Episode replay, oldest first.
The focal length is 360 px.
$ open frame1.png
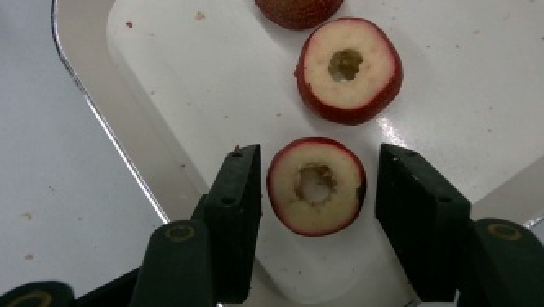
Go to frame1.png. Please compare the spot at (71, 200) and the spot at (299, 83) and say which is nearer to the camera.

The spot at (299, 83).

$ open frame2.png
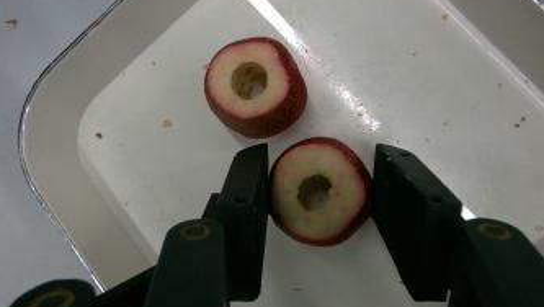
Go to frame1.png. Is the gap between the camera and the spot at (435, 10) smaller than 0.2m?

Yes.

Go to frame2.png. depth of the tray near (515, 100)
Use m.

0.105m.

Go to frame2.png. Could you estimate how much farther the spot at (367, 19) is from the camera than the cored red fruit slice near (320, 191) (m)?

0.029m.

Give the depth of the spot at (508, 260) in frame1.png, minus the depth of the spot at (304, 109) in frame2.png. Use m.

-0.062m.

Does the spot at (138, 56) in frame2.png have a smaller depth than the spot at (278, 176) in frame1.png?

No.

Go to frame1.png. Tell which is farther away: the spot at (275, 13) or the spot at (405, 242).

The spot at (275, 13).

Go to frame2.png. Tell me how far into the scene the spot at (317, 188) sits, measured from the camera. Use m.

0.086m.

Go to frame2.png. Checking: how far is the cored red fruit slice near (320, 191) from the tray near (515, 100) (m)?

0.070m.

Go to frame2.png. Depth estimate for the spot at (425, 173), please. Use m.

0.075m.

